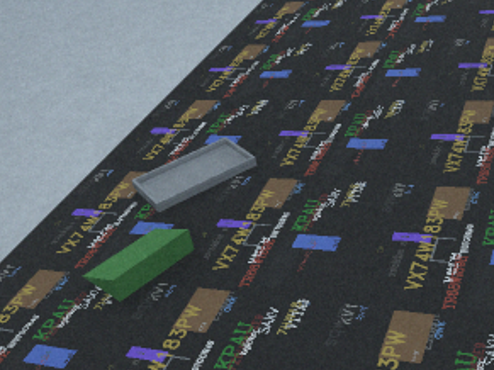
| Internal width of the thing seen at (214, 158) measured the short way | 7 centimetres |
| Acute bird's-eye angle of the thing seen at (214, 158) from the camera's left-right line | 30° |
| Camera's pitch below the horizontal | 31° |
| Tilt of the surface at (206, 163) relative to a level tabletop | 1° |
